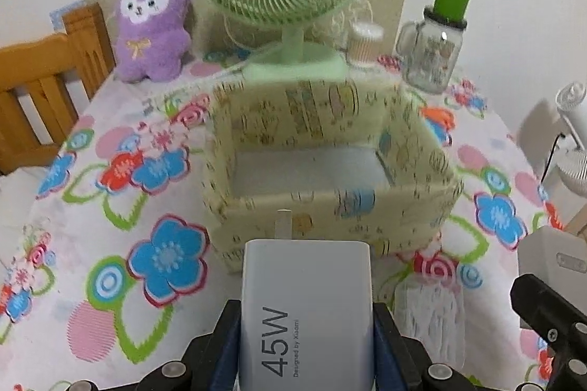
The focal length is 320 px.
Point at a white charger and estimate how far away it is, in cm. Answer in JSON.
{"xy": [306, 292], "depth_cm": 10.6}
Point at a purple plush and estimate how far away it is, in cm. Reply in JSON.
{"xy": [151, 43], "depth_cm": 40.9}
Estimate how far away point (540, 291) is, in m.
0.107
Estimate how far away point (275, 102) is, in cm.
30.9
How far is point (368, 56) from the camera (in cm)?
49.7
